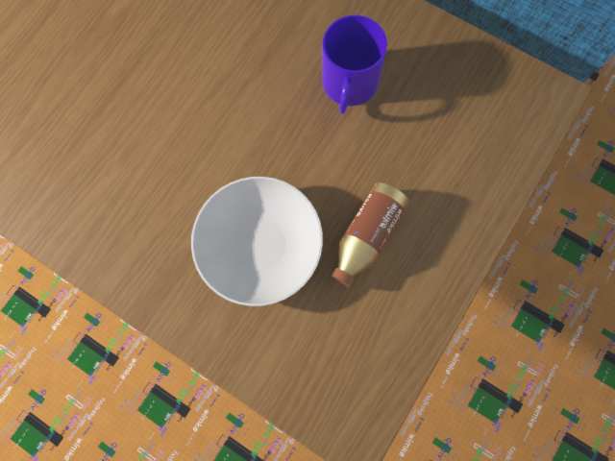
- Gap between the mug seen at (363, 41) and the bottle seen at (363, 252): 4.6 inches
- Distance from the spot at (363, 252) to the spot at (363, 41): 13.1 inches
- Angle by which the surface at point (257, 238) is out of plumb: 90°
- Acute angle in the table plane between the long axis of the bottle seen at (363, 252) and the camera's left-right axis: 59°
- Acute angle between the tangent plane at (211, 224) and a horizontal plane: 46°
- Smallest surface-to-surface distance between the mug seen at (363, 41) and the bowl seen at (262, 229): 5.3 inches
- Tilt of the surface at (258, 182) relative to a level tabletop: 66°
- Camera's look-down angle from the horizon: 78°
